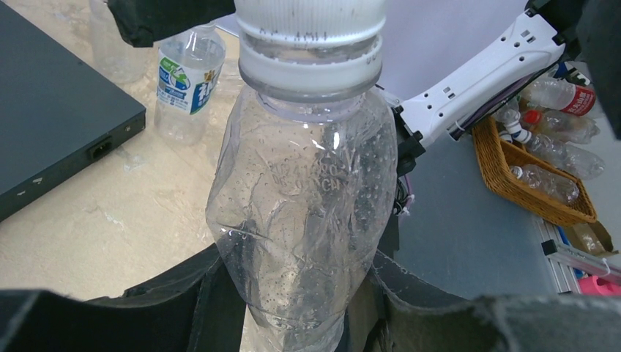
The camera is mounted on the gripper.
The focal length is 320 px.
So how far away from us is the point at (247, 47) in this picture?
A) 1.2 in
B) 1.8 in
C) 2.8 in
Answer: C
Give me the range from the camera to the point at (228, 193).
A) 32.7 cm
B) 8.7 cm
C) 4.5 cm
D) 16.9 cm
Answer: B
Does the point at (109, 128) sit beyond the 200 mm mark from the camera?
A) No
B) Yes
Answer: B
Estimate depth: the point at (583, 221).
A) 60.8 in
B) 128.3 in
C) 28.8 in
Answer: C
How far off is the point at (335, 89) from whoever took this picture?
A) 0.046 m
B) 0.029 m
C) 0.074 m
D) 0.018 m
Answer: C
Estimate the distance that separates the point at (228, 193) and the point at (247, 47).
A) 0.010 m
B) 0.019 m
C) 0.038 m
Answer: C
